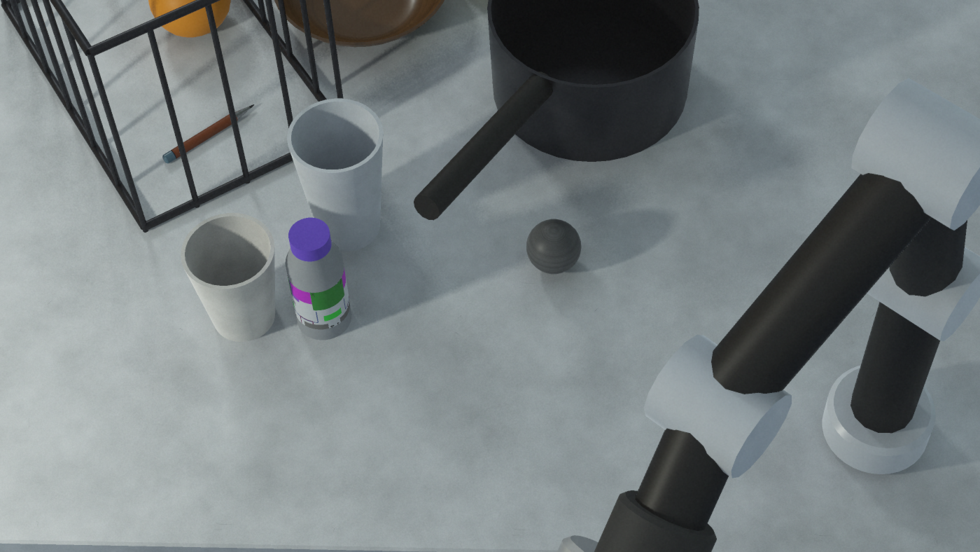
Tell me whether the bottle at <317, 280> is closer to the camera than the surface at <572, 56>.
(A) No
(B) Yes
B
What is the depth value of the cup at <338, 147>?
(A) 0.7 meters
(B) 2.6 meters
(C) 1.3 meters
C
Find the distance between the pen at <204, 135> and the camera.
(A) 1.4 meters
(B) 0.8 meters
A
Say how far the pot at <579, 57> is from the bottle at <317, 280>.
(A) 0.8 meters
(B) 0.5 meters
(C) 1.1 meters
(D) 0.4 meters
D
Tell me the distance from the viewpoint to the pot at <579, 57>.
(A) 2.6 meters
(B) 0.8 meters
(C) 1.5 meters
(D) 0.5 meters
C
